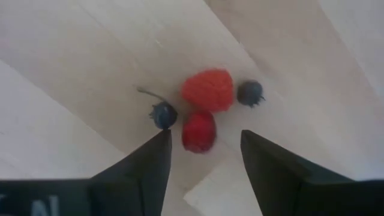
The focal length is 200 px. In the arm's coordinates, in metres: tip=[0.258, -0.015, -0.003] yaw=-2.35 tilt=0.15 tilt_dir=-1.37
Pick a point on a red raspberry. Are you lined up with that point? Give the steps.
Red raspberry: at (208, 89)
Going straight down, the gripper lands at: (211, 141)
Offset right in the picture ≈ -0.003 m
Offset up in the picture ≈ 0.030 m
Picture right, in the arm's axes = (cos(yaw), sin(yaw)) = (cos(-2.35), sin(-2.35)) = (-0.703, -0.711)
Picture up, in the arm's axes = (-sin(yaw), cos(yaw)) = (0.711, -0.703)
Move = offset right × picture right + offset up × picture up = -0.003 × (-0.703, -0.711) + 0.030 × (0.711, -0.703) = (0.023, -0.019) m
Target = tip + move = (0.258, -0.015) + (0.023, -0.019) = (0.281, -0.034) m
Length of the move = √(0.023² + (-0.019)²) = 0.030 m
Lined up (within 0.02 m)? 0.030 ≥ 0.02, so no
